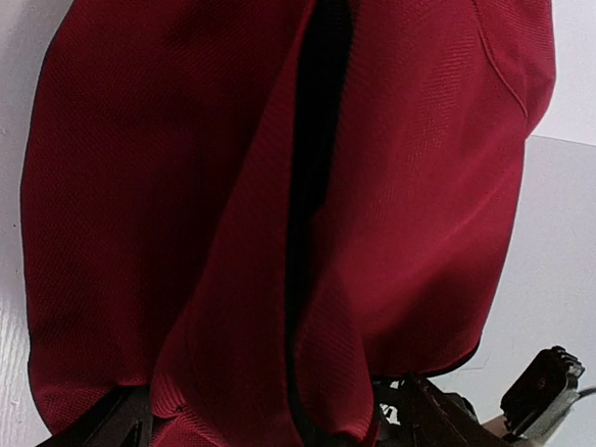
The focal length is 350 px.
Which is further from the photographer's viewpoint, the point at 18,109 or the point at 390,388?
the point at 390,388

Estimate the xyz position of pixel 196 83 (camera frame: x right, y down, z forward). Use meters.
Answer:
(-0.034, -0.048, 0.108)

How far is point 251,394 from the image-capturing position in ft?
0.285

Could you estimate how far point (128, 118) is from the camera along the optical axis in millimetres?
104

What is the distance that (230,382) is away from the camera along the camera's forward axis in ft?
0.289

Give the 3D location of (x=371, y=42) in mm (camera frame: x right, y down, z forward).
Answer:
(21, -49, 85)

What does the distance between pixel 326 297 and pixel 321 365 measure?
2.0 centimetres

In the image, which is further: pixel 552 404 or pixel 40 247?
pixel 552 404

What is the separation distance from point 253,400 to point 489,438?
2.40 inches

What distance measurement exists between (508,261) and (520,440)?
2.339 feet

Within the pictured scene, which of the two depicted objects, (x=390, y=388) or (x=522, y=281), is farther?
(x=522, y=281)

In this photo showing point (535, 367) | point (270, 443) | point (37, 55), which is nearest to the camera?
point (270, 443)

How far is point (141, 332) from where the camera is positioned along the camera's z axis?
10.6cm

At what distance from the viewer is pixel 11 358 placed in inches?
4.62

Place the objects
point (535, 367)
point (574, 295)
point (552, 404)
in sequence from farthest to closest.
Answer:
point (574, 295)
point (535, 367)
point (552, 404)

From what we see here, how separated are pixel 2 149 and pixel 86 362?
9.3 centimetres

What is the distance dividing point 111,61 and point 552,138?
3.322 ft

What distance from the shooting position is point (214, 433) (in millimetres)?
88

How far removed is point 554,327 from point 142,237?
0.899m

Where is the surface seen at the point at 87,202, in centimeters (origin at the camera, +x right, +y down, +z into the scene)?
(-7.0, -0.7, 10.1)

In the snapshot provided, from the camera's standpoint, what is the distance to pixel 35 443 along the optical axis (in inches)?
4.95

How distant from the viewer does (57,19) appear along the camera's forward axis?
0.109 metres

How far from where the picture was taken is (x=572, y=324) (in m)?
0.633
